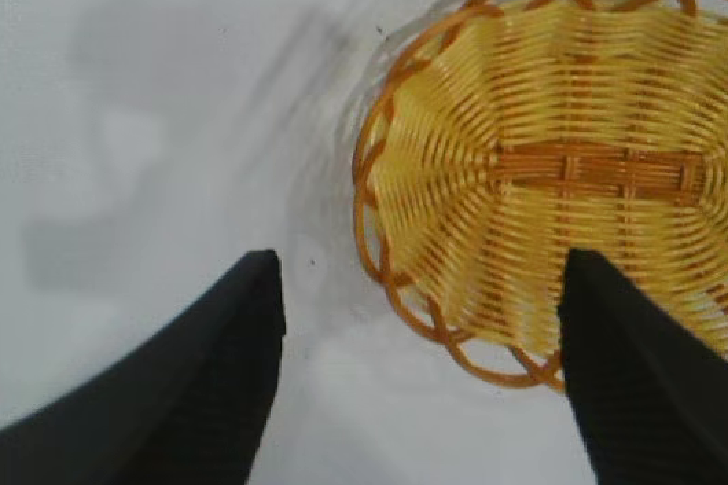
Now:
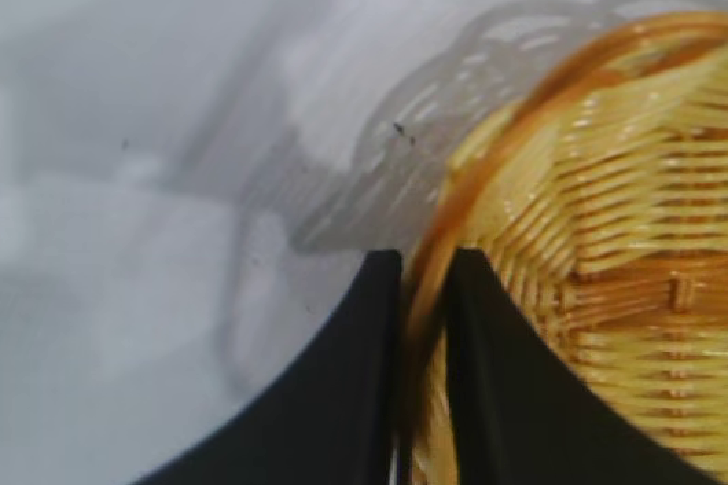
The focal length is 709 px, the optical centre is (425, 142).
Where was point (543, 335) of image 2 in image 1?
[476, 183]
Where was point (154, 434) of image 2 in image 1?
[227, 246]
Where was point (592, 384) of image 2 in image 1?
[505, 214]
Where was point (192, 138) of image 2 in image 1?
[255, 53]
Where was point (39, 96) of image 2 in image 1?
[170, 25]
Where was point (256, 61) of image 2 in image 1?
[293, 6]
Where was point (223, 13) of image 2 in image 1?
out of view
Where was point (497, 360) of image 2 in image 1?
on the gripper
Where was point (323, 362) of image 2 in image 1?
on the gripper
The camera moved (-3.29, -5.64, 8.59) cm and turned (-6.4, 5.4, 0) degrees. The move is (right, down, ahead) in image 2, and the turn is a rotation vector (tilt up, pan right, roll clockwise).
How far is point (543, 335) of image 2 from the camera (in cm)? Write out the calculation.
Same point in image 1: (476, 183)
Lens distortion: small
With the camera's turn undone = (476, 183) rotated by (6.4, -5.4, 0) degrees = (409, 104)
Disparity in y = 104 - 335 = -231 px
Pixels from centre = 104 - 142 = -38 px
Depth = (focal length · move down - pixels from centre · move ahead) / disparity = (709 · (-5.64) - (-38) · 8.59) / (-231) = (-3998.76 - (-326.42)) / (-231) = -3672.34 / (-231) = 15.9 cm
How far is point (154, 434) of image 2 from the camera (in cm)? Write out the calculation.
Same point in image 1: (227, 246)
Lens distortion: small
With the camera's turn undone = (227, 246) rotated by (6.4, -5.4, 0) degrees = (155, 168)
Disparity in y = 168 - 434 = -266 px
Pixels from centre = 168 - 142 = 26 px
Depth = (focal length · move down - pixels from centre · move ahead) / disparity = (709 · (-5.64) - 26 · 8.59) / (-266) = (-3998.76 - 223.34) / (-266) = -4222.1 / (-266) = 15.9 cm
